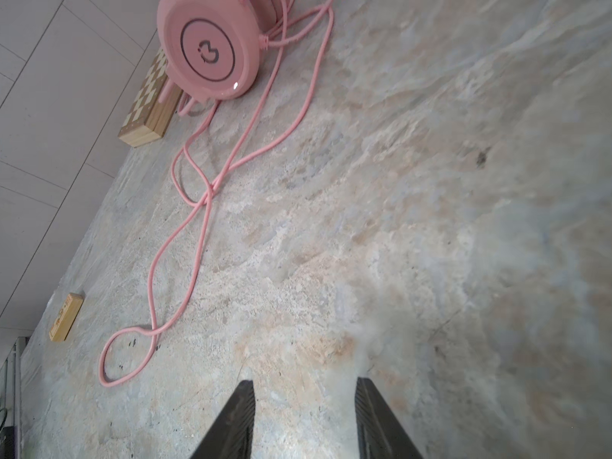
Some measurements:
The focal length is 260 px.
> Which has the larger distance to the camera, the spot at [533, 153] or the spot at [480, 425]? Tell me briefly.
Farther: the spot at [533, 153]
> Which is closer: the spot at [192, 417], the spot at [552, 131]? Tell me briefly.
The nearer one is the spot at [552, 131].
> Between the spot at [45, 301] and the spot at [253, 261], what's the distance? Report lengths in cm. A rough figure will do. Tell me briefly.
That's roughly 59 cm.
> How much further away from here is the spot at [45, 301] than the spot at [253, 261]? Report lengths in cm. A rough figure will do. Tell me briefly.
By about 31 cm.
> How far apart, point to point, are the spot at [192, 417] and the spot at [480, 425]? Report lengths in cm. A rough figure will do. Tell me briefly.
I'd say 18 cm.
> Say the depth of the spot at [493, 410]. Report lengths in cm. A rough figure will do. Tell me briefly.
Roughly 9 cm from the viewpoint.
